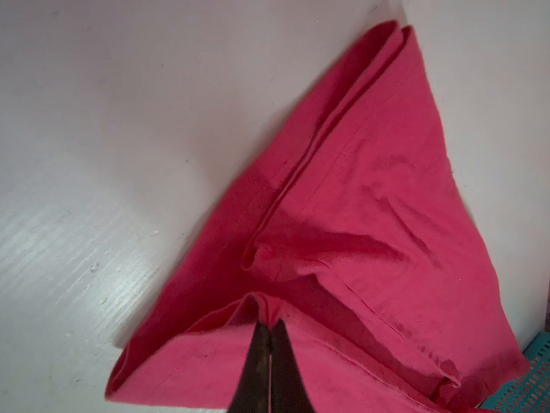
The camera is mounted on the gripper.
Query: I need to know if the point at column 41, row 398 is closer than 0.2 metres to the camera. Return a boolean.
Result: true
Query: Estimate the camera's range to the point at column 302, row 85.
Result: 0.113 metres
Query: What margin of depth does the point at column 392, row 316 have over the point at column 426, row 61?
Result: 0.067 metres
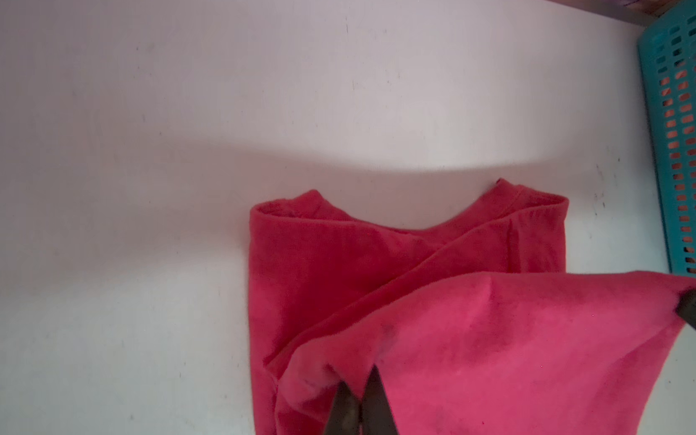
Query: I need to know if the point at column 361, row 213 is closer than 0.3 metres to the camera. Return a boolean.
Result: true
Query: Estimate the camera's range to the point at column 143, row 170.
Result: 0.140 metres
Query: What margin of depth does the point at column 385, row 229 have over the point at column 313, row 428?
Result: 0.037 metres
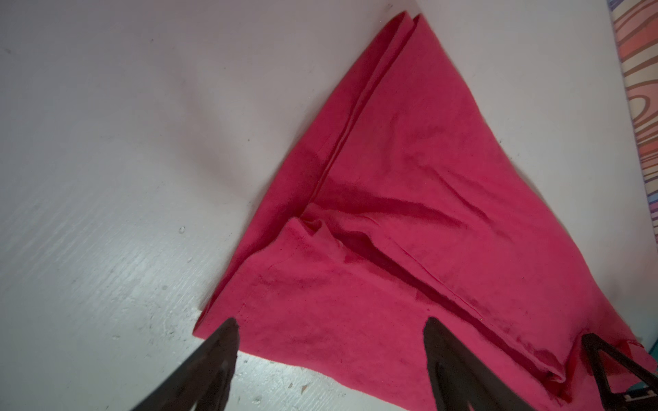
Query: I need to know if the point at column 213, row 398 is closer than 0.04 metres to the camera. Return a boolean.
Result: false
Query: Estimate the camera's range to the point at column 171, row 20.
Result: 0.110 metres
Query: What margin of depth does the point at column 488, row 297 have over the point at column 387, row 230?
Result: 0.068 metres
